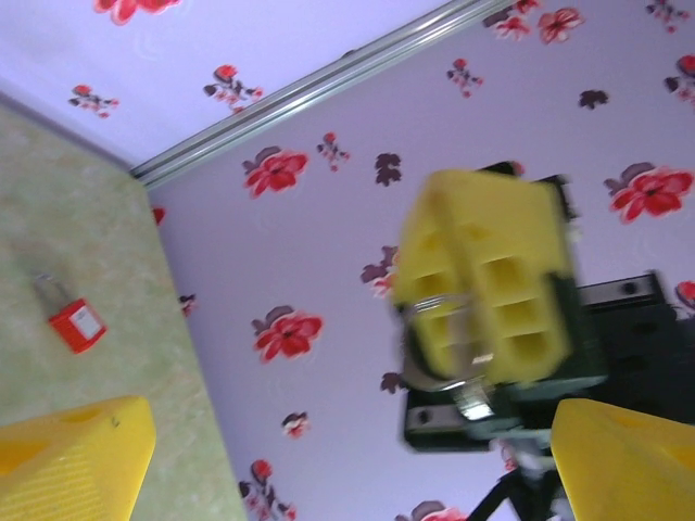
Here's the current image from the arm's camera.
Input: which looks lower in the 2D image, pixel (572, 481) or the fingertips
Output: pixel (572, 481)
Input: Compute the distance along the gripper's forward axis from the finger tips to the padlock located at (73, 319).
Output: 27.4 cm
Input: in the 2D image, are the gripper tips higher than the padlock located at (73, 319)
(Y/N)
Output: N
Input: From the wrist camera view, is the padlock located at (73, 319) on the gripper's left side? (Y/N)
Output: Y
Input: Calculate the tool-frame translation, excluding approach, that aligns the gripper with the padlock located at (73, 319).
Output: left: 28.7 cm, then down: 19.2 cm
